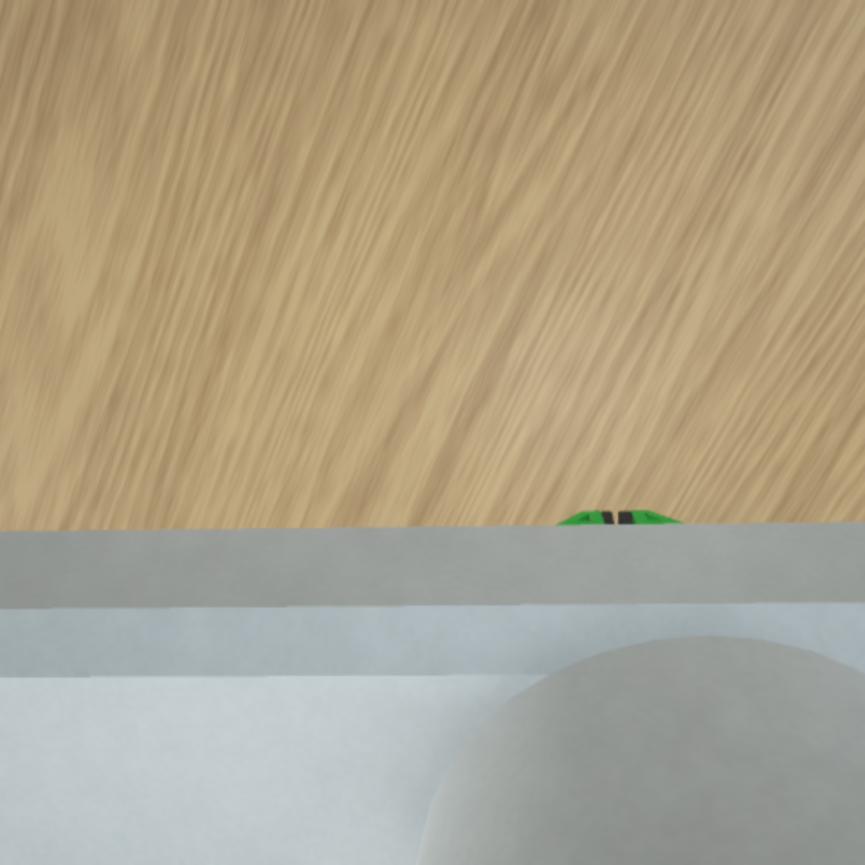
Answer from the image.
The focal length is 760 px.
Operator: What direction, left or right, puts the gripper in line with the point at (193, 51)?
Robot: Left, that's it.
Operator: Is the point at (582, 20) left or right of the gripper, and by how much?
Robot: Should be 0.3 centimetres left.
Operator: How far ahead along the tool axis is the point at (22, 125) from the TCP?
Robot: 10.2 centimetres forward.
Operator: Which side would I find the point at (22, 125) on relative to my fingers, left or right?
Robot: That's left.
